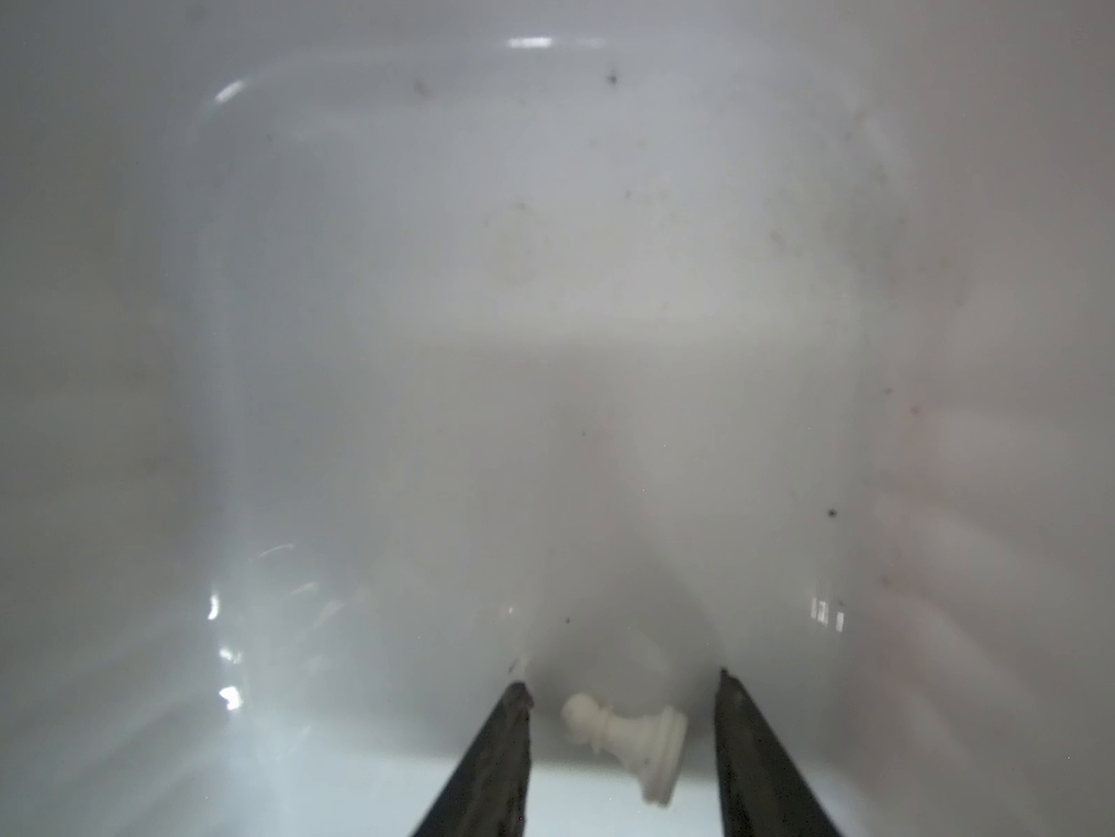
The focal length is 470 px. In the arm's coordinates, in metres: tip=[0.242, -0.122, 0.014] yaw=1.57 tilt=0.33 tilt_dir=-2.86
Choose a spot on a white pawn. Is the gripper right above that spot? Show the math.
White pawn: at (624, 736)
Spot straight below the gripper: (623, 692)
Offset right in the picture: about 0.001 m
Offset up in the picture: about -0.008 m
Picture right, in the arm's axes = (cos(yaw), sin(yaw)) = (cos(1.57), sin(1.57)) = (0.001, 1.000)
Picture up, in the arm's axes = (-sin(yaw), cos(yaw)) = (-1.000, 0.001)
Move = offset right * picture right + offset up * picture up = 0.001 * (0.001, 1.000) + (-0.008) * (-1.000, 0.001) = (0.008, 0.001) m
Target = tip + move = (0.242, -0.122) + (0.008, 0.001) = (0.250, -0.121) m
Length of the move = sqrt(0.008^2 + 0.001^2) = 0.008 m
Lined up (within 0.02 m)? 0.008 < 0.02, so yes
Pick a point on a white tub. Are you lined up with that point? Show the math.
White tub: at (402, 289)
Spot straight below the gripper: (623, 692)
Offset right in the picture: about -0.040 m
Offset up in the picture: about 0.076 m
Picture right, in the arm's axes = (cos(yaw), sin(yaw)) = (cos(1.57), sin(1.57)) = (0.001, 1.000)
Picture up, in the arm's axes = (-sin(yaw), cos(yaw)) = (-1.000, 0.001)
Move = offset right * picture right + offset up * picture up = -0.040 * (0.001, 1.000) + 0.076 * (-1.000, 0.001) = (-0.076, -0.040) m
Target = tip + move = (0.242, -0.122) + (-0.076, -0.040) = (0.166, -0.162) m
Length of the move = sqrt((-0.076)^2 + (-0.040)^2) = 0.086 m
Lined up (within 0.02 m)? 0.086 >= 0.02, so no
